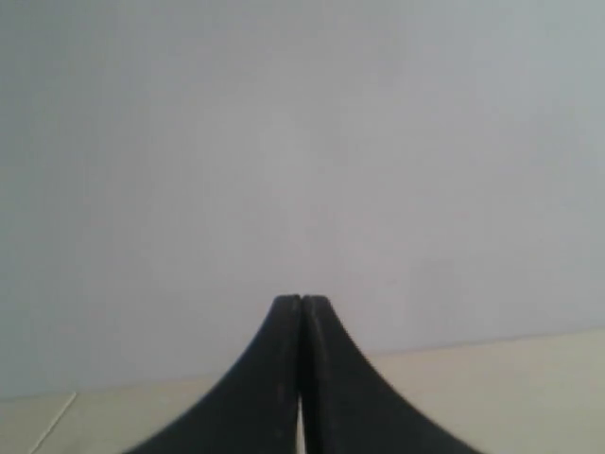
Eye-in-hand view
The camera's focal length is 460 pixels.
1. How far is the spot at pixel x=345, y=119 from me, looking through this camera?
The distance between the lens and the spot at pixel x=345, y=119 is 25.9 inches.
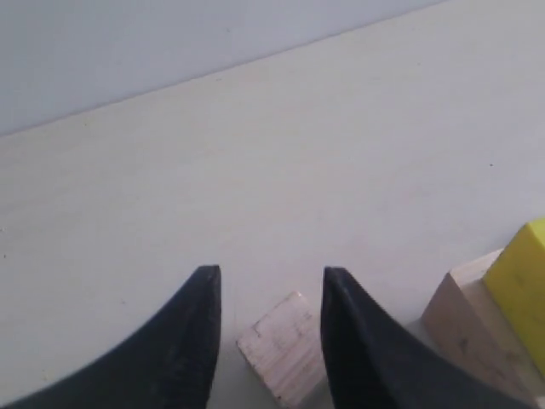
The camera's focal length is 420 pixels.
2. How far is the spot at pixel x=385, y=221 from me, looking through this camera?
The distance between the lens and the spot at pixel x=385, y=221 is 13.7 inches.
